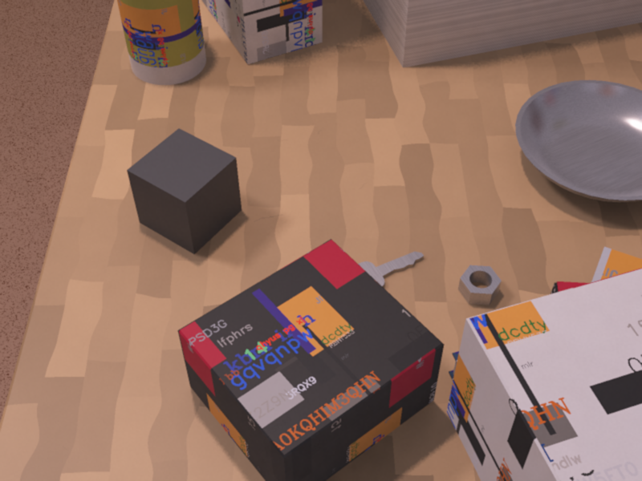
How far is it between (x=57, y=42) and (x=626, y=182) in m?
1.56

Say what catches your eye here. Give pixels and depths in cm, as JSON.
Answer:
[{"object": "cube", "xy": [185, 190], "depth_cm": 46.0}, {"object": "nut", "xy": [482, 277], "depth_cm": 46.8}]

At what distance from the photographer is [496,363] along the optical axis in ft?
0.94

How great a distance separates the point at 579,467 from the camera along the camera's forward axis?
0.26 metres

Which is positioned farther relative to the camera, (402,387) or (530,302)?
(402,387)

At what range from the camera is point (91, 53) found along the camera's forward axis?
5.903 feet

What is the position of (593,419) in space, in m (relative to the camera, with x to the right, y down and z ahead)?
(0.088, 0.058, 0.273)

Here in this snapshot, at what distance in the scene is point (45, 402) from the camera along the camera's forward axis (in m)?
0.42

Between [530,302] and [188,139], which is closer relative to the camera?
[530,302]

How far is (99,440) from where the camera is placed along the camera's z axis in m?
0.41

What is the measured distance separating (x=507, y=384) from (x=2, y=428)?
0.842ft

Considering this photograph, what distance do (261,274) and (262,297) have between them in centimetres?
7.5

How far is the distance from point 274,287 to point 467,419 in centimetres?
12.1

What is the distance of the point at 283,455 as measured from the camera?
0.35 meters

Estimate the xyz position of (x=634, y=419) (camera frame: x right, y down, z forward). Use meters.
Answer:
(0.101, 0.058, 0.273)

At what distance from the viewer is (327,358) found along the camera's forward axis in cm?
37.9

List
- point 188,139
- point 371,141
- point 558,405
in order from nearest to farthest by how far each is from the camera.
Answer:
point 558,405, point 188,139, point 371,141

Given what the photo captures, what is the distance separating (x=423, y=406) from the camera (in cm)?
41.6
